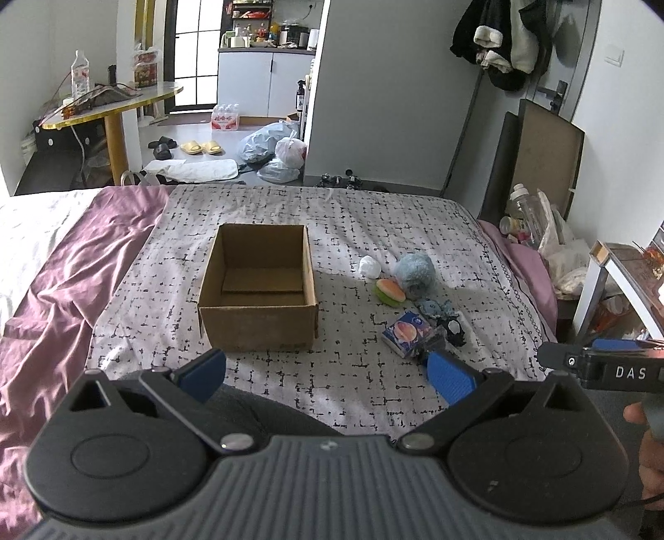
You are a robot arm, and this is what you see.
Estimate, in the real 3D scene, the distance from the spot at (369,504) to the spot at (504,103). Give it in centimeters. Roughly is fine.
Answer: They're about 165 centimeters apart.
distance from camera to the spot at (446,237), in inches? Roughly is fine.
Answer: About 27 inches.
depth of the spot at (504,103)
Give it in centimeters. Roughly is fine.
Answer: Maybe 115 centimeters.
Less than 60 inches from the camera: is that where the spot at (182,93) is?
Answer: no
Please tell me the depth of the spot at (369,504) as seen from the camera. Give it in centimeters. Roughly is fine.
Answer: Approximately 4 centimeters.
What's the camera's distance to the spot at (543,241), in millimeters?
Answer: 684 millimeters from the camera.
